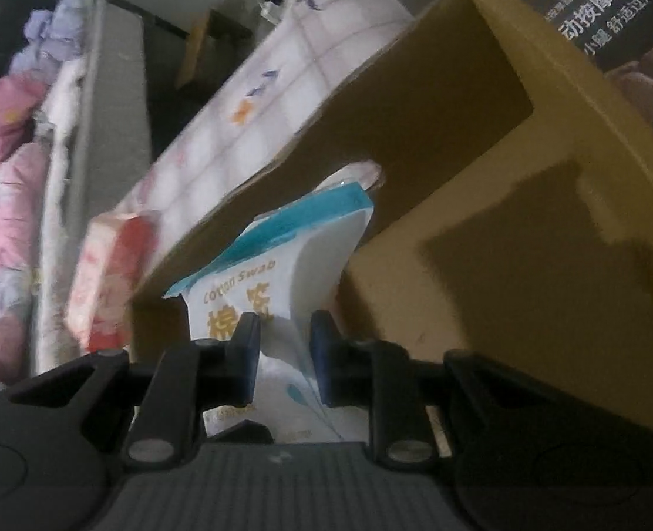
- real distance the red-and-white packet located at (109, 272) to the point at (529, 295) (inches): 17.5
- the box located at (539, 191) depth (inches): 7.7
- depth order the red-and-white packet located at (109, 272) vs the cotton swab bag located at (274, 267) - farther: red-and-white packet
